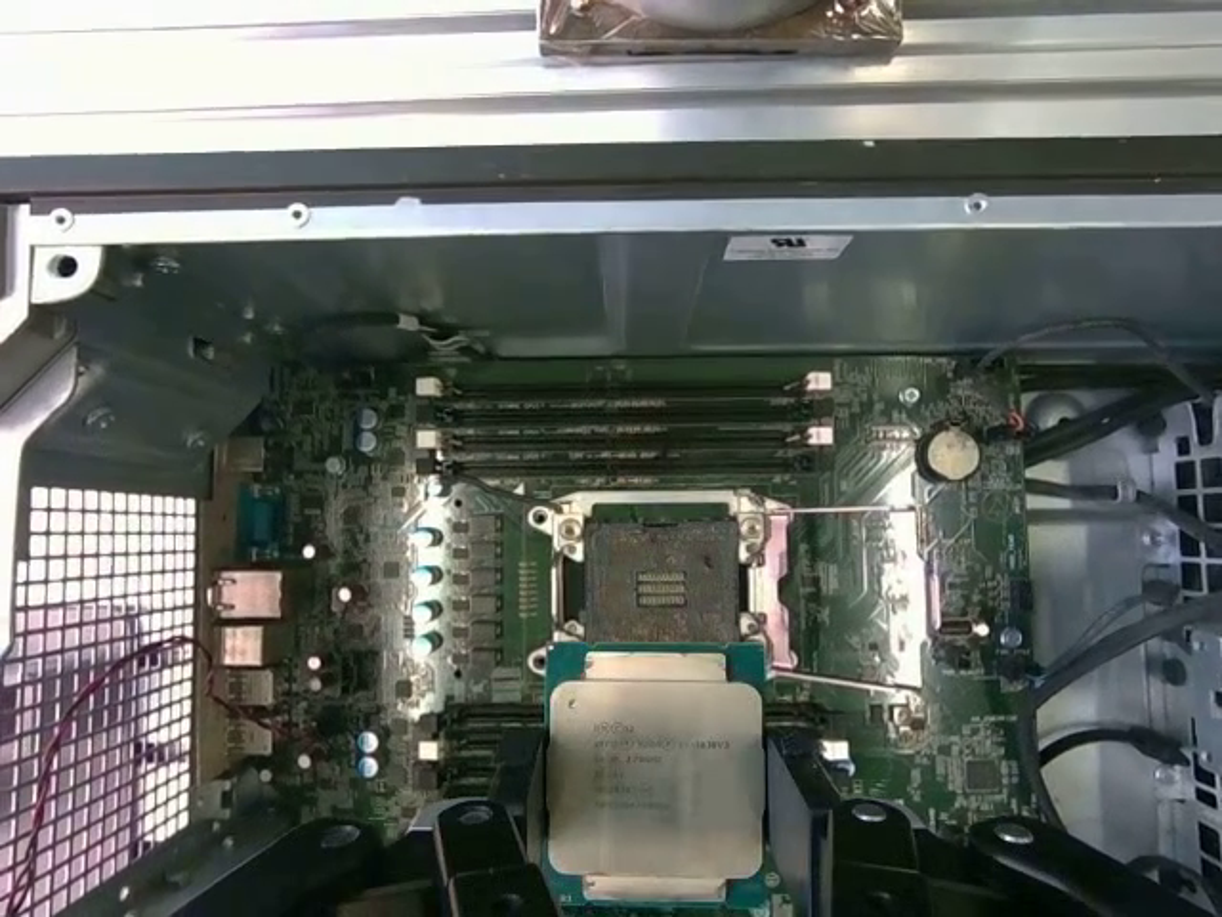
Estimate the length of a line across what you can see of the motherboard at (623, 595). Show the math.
Physical size ~ 30.5 cm
Edge pixels: (210, 597), (1030, 594)
Size in the image = sqrt((1030 - 210)**2 + (597 - 594)**2) = 820 px
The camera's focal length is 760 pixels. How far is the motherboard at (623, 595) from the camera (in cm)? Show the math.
Distance = focal length * physical size / size in the image = 760 * 30.5 / 820 = 28.3 cm
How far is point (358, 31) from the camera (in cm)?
33.2
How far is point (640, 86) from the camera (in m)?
0.329
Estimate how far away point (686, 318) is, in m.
0.254
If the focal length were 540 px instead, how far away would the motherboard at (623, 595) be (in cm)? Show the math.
Distance = focal length * physical size / size in the image = 540 * 30.5 / 820 = 20.1 cm
